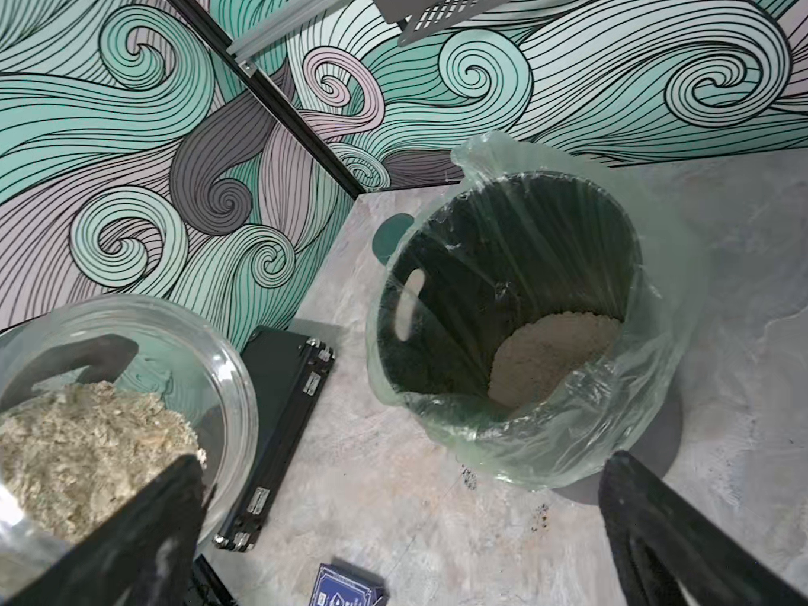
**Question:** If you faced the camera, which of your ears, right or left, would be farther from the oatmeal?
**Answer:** left

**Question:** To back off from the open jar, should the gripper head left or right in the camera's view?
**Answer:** right

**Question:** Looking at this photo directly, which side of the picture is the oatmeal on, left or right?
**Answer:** left

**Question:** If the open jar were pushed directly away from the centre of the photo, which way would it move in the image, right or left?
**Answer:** left

